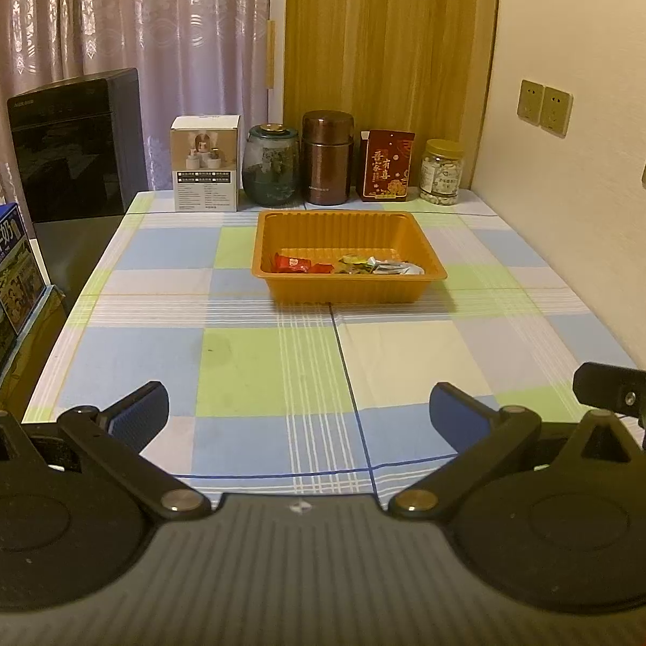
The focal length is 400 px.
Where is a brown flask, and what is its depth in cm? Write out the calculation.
Position in the image: (328, 158)
Edge pixels: (301, 158), (352, 158)
Apparent span = 352 - 301 = 51 px
True span: about 10.9 cm
Distance from the camera = focal length * true span / apparent span = 400 * 10.9 / 51 = 85.5 cm
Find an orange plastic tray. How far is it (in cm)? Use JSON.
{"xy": [346, 228], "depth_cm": 69.9}
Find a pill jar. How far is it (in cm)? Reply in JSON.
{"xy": [442, 171], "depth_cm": 85.4}
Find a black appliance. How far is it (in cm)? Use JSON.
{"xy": [77, 147], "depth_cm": 86.9}
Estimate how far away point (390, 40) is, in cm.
75.6
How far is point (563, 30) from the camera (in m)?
0.53
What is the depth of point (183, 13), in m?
1.32
